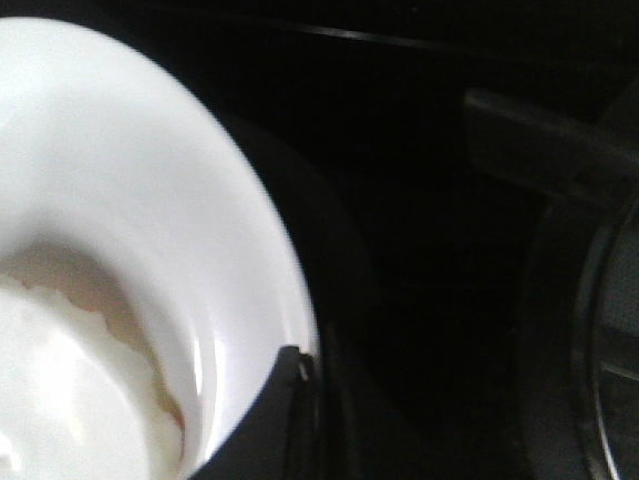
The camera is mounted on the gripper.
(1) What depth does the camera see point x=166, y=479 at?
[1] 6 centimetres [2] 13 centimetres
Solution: 2
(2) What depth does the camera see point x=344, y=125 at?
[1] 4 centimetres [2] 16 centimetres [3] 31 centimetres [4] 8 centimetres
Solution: 2
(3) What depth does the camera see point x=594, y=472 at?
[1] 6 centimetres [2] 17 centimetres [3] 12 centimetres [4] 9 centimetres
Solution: 3
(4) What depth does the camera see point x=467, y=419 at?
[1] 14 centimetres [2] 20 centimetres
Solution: 1
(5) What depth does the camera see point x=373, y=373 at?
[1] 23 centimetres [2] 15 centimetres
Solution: 2
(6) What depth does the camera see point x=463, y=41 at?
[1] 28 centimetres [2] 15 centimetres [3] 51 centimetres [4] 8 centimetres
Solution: 2
